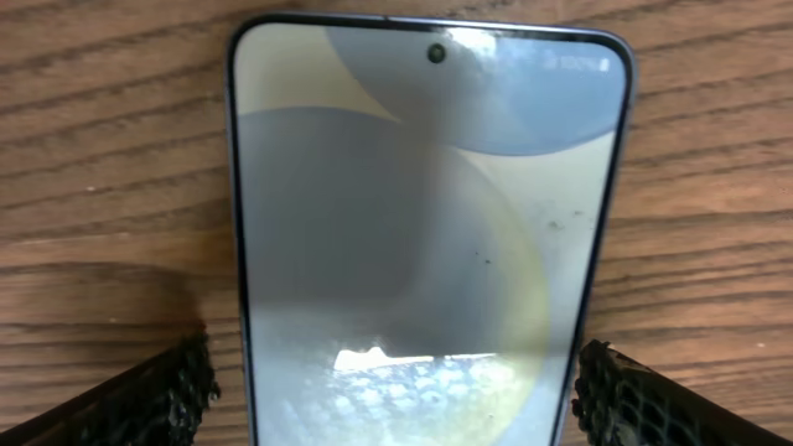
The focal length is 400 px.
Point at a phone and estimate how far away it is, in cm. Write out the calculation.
Pixel: (428, 130)
Edge pixels: (236, 229), (602, 229)
Size in pixels = 602 - 236 = 366 px
Physical size ≈ 7.5 cm
Depth = focal length * physical size / size in pixels = 400 * 7.5 / 366 = 8.2 cm
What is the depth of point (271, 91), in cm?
7.2
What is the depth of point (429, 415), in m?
0.093
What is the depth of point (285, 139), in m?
0.074
